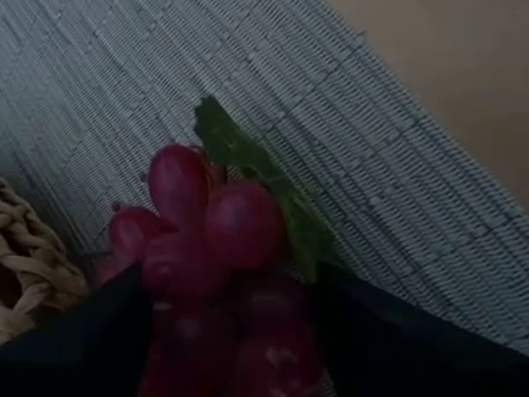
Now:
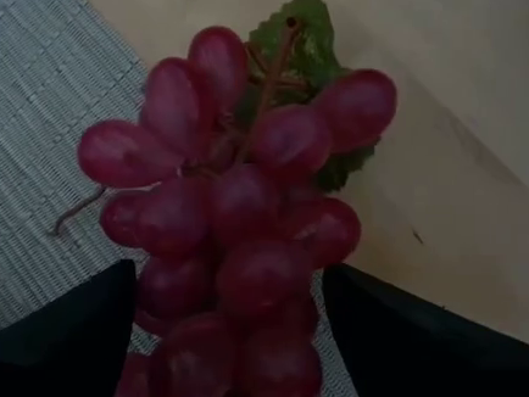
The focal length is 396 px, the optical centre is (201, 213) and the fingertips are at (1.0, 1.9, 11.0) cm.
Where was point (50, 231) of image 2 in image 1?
[149, 130]
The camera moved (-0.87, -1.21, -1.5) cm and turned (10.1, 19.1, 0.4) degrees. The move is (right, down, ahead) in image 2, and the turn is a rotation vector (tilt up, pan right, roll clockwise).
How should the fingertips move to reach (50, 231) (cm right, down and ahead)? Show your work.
Match in image 1: (149, 130)
Lens distortion: small
With the camera's turn undone = (149, 130) rotated by (-10.1, -19.1, -0.4) degrees = (5, 198)
Shift in x = 5 - 50 = -45 px
Pixels from centre = 5 - 201 = -196 px
Depth = (focal length * move right - pixels from centre * move ahead) / shift = (396 * (-0.87) - (-196) * (-1.5)) / (-45) = (-344.52 - 294) / (-45) = -638.52 / (-45) = 14.2 cm
Right of the camera = (x - centre x) * depth / focal length = (50 - 201) * 14.2 / 396 = -5.4 cm
Down from the camera = (y - centre y) * depth / focal length = (231 - 213) * 14.2 / 396 = 0.6 cm
Offset = (right, down, depth) - fingertips = (-5.4, 0.6, 14.2) - (1.0, 1.9, 11.0) = (-6.4, -1.3, 3.2) cm
Between the fingers? no
